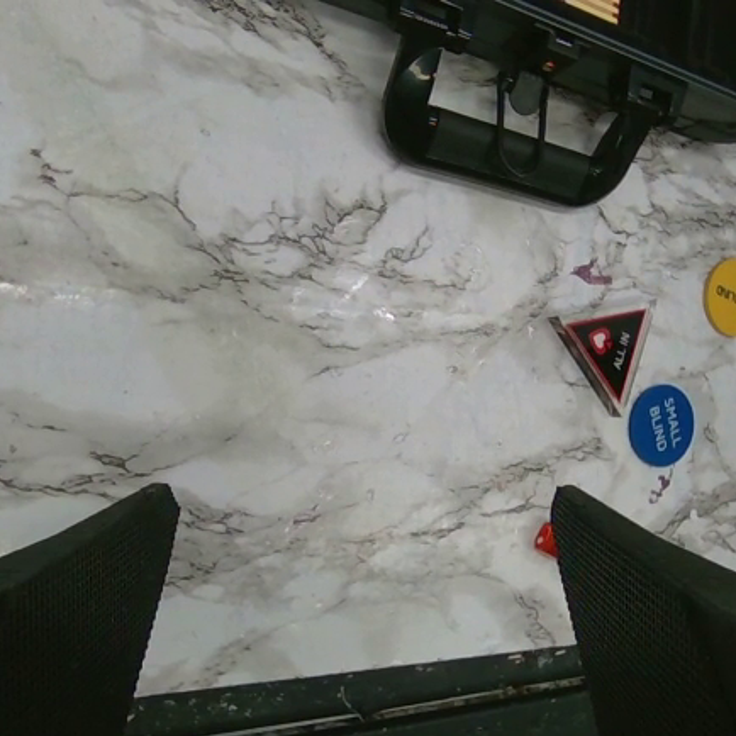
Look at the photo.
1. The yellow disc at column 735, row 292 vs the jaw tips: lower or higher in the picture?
The yellow disc at column 735, row 292 is higher in the picture.
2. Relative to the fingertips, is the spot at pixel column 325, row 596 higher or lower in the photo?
In the photo, the spot at pixel column 325, row 596 appears lower than the fingertips.
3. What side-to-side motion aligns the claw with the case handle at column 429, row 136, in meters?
0.024 meters right, roughly.
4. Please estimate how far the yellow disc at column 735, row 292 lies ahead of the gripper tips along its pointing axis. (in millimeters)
Looks like 241 millimeters.
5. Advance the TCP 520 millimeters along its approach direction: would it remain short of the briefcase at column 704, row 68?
no
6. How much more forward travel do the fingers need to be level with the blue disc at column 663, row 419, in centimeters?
Roughly 16.9 centimeters ahead of the tips.
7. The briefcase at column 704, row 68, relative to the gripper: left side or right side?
I'd say right.
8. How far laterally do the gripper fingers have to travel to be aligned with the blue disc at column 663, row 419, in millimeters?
About 168 millimeters right, I think.
